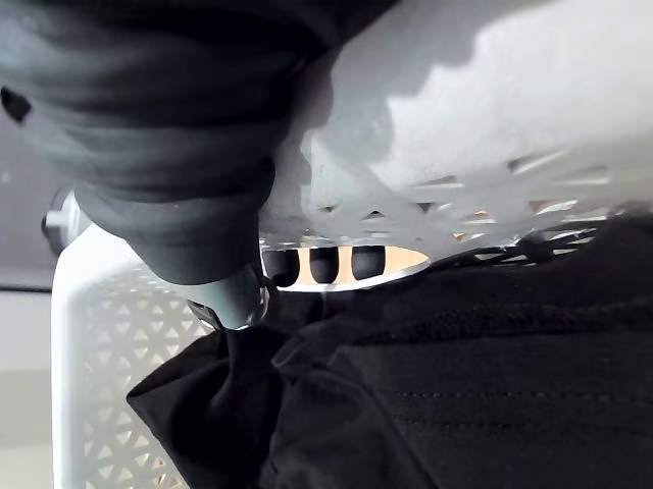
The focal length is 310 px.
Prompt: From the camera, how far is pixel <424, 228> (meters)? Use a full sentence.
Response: In camera coordinates, pixel <424, 228> has a depth of 0.104 meters.

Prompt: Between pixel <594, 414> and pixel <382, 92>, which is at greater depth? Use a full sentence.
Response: Between pixel <382, 92> and pixel <594, 414>, the one that lies farther from the camera is pixel <594, 414>.

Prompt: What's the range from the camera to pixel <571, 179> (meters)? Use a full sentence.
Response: The depth of pixel <571, 179> is 0.078 meters.

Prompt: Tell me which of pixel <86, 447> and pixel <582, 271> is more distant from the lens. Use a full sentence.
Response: Of pixel <86, 447> and pixel <582, 271>, the more remote from the camera is pixel <86, 447>.

